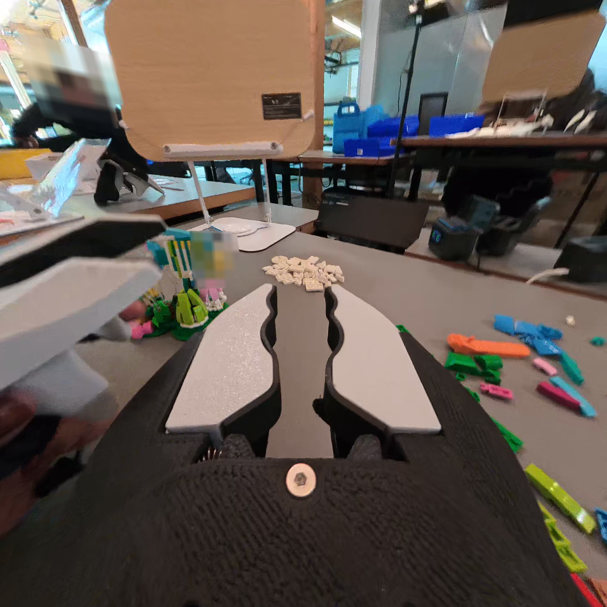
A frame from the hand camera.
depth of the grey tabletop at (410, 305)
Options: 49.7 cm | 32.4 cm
32.4 cm
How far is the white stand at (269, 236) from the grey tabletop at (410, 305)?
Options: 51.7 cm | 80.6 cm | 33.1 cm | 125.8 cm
33.1 cm
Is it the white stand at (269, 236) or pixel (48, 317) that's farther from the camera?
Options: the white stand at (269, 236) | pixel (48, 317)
the white stand at (269, 236)
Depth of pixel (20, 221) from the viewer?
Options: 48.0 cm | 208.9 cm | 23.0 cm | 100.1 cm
48.0 cm
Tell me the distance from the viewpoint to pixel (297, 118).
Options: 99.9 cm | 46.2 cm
46.2 cm
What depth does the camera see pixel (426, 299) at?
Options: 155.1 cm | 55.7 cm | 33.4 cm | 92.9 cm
33.4 cm
